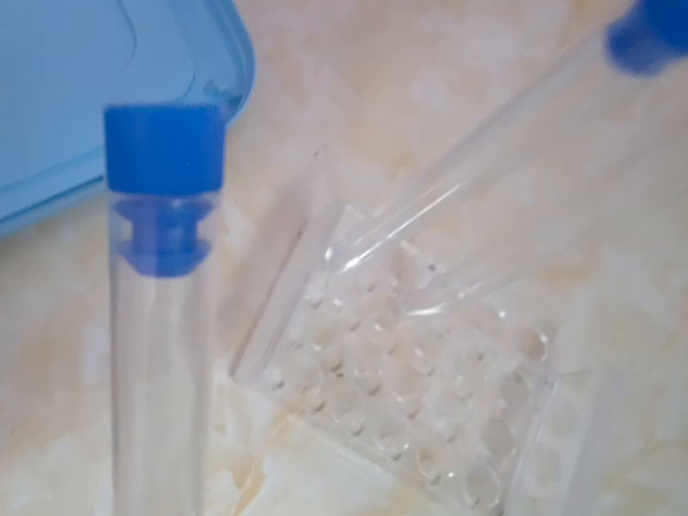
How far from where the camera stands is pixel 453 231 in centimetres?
29.0

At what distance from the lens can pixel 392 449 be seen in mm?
250

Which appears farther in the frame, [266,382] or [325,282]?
[325,282]

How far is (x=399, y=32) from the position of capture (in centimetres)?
30.6

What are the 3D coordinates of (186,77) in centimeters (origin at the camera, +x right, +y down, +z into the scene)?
(-7.2, -7.8, 24.6)

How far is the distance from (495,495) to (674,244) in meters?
0.155

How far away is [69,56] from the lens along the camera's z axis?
22.5 cm

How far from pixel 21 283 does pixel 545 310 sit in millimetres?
240

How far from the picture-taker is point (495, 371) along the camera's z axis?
27.9 cm

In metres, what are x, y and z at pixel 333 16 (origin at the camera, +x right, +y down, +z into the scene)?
(-0.009, -0.113, 0.293)

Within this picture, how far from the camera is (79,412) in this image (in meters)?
0.197

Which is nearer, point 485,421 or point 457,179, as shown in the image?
point 485,421

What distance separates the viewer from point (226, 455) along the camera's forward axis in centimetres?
21.9

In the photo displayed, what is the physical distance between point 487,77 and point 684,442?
18.3 cm

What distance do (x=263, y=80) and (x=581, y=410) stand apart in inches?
7.97

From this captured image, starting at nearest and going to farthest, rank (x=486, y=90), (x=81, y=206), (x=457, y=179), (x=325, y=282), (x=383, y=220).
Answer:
(x=81, y=206) → (x=325, y=282) → (x=383, y=220) → (x=457, y=179) → (x=486, y=90)

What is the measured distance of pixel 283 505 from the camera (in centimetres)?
22.4
